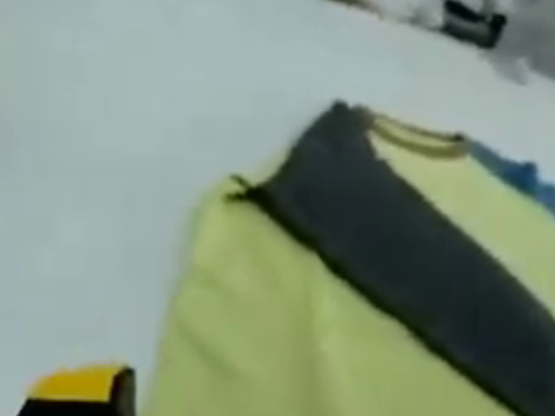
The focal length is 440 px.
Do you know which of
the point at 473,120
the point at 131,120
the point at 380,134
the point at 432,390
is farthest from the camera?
the point at 473,120

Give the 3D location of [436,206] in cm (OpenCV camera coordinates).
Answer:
(13.0, 0.0, 34.6)

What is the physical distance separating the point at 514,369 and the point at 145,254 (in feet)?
0.731

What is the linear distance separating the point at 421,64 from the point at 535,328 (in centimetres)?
61.8

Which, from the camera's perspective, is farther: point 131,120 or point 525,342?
point 131,120

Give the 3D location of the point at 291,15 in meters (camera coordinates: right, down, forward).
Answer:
(0.014, -0.371, 0.799)

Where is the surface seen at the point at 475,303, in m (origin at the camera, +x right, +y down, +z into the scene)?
(0.125, 0.064, 0.259)

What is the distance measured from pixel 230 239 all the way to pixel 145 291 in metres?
0.064

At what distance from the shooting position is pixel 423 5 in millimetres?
1638

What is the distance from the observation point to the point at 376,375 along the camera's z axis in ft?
0.679

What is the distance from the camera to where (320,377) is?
20.2cm

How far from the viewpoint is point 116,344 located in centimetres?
19.5

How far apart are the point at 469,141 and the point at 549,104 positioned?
0.544 metres

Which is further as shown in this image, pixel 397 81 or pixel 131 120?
pixel 397 81

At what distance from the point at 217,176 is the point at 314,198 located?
7.3 cm

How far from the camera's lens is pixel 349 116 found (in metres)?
0.430

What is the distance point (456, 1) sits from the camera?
2236mm

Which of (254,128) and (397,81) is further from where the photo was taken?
(397,81)

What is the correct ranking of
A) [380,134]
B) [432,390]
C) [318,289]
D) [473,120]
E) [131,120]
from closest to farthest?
1. [432,390]
2. [318,289]
3. [131,120]
4. [380,134]
5. [473,120]

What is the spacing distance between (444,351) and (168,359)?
0.482 ft

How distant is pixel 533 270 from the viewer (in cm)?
30.0

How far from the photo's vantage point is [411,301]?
9.87 inches

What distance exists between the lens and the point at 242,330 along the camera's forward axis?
0.216 metres
